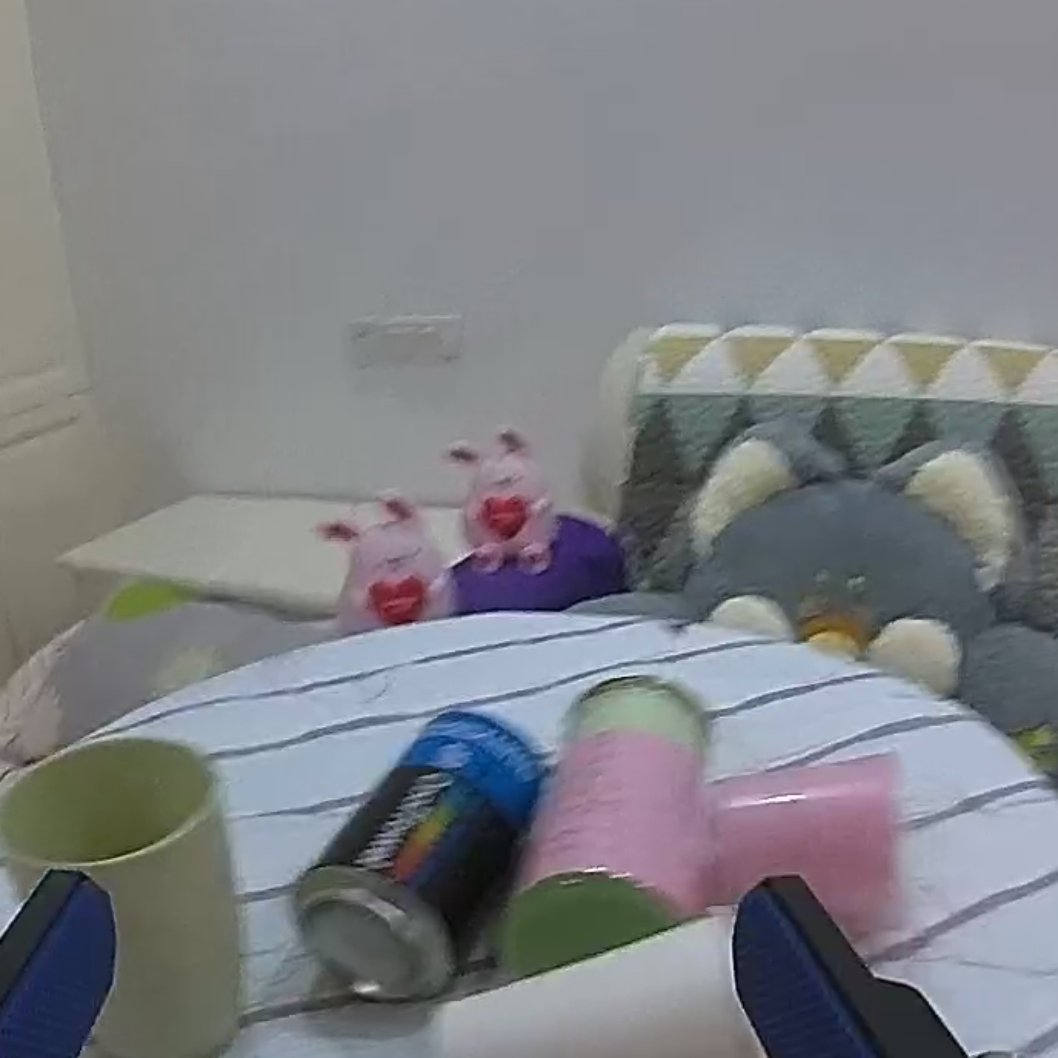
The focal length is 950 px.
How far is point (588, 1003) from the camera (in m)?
0.24
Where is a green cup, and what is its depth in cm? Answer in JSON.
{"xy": [125, 811], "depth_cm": 32.8}
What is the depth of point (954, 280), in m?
1.00
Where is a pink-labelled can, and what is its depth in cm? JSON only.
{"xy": [620, 838], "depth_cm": 29.8}
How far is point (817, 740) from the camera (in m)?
0.43
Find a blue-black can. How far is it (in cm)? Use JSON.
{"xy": [399, 894], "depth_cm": 30.5}
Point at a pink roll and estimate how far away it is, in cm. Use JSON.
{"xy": [825, 825], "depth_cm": 30.2}
